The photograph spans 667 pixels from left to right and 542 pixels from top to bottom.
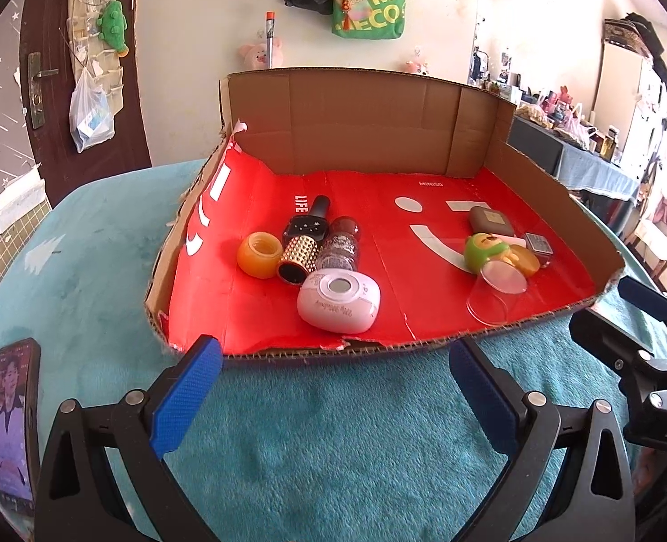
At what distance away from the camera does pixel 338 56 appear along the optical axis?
3.333ft

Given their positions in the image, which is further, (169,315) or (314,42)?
(314,42)

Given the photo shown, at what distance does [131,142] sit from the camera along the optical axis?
0.969 m

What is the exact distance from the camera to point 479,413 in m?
0.077

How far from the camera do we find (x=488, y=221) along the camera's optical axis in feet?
0.825

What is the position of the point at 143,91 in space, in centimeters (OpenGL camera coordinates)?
(-97.2, 89.7, -93.4)

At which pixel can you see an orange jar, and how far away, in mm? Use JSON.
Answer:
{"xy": [260, 256], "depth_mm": 192}

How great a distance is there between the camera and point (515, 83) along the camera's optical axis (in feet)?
3.636

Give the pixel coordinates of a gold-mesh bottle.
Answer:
(297, 260)

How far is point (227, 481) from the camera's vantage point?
10.6 cm

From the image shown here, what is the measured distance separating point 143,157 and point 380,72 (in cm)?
141.8

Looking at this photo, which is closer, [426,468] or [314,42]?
[426,468]

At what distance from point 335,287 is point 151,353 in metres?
0.135

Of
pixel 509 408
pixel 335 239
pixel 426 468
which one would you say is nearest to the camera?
pixel 509 408

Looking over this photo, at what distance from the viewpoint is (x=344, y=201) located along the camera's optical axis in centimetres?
28.7

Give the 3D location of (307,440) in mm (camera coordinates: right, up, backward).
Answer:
(-14, -91, -128)

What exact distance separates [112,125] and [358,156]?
0.997m

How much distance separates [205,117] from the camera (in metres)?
1.125

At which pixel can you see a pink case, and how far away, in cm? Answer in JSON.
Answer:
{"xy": [339, 303], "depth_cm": 16.3}

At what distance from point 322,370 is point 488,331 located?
9.9cm
